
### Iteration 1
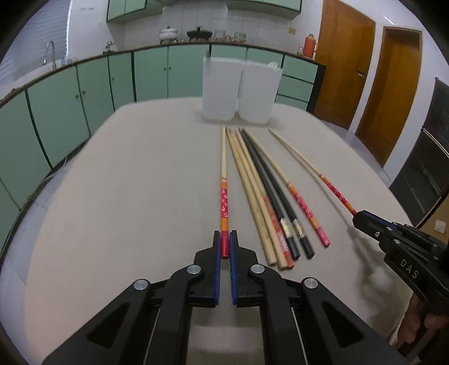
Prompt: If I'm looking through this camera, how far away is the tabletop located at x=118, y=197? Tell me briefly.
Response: I'd say 16.2 centimeters.

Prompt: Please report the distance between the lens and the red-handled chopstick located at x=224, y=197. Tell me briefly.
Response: The depth is 16.5 centimeters.

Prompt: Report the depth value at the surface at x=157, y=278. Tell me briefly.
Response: About 11.2 centimeters.


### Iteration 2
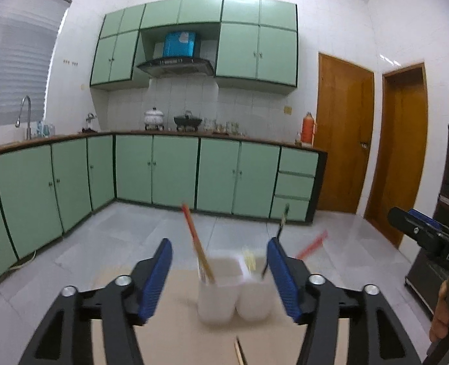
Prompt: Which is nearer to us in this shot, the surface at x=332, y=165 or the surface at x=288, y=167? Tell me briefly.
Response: That's the surface at x=288, y=167.

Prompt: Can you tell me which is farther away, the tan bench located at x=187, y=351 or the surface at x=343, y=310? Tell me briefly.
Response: The farther one is the tan bench located at x=187, y=351.

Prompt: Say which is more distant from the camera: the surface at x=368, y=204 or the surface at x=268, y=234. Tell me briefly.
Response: The surface at x=368, y=204 is further away.


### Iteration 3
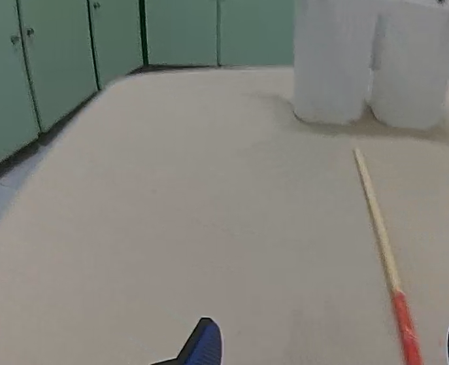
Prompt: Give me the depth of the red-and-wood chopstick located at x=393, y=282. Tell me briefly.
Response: 18.4 centimeters from the camera.


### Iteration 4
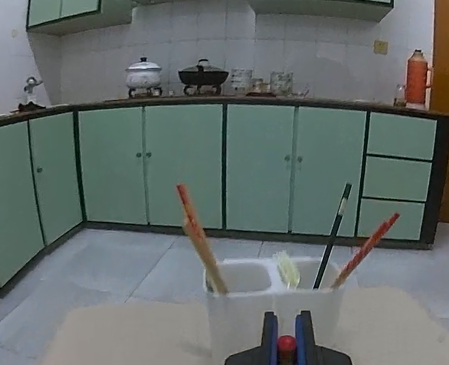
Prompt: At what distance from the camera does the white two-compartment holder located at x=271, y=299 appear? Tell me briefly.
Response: Roughly 34.4 centimeters.

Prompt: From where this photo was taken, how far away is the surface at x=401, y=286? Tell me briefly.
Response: The depth is 146.0 centimeters.

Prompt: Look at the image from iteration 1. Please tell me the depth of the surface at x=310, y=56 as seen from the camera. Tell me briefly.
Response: Estimated at 126.5 centimeters.

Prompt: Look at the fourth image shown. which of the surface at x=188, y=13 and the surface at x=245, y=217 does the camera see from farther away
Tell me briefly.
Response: My answer is the surface at x=188, y=13.

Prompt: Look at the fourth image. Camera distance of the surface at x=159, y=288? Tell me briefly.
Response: Somewhere near 152.6 centimeters.

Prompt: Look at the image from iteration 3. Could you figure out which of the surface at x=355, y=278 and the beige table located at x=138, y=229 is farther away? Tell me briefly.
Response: It's the beige table located at x=138, y=229.

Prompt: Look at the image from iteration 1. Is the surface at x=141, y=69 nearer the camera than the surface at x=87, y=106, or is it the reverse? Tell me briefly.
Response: I'd say the surface at x=87, y=106.

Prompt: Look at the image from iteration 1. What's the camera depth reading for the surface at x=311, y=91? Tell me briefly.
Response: 143.4 centimeters from the camera.

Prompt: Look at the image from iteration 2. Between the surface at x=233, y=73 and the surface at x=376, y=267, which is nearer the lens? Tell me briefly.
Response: Closer: the surface at x=376, y=267

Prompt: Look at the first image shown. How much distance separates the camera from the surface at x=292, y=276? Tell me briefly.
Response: I'd say 12.2 centimeters.

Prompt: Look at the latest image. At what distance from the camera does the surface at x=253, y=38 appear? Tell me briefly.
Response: I'd say 224.6 centimeters.

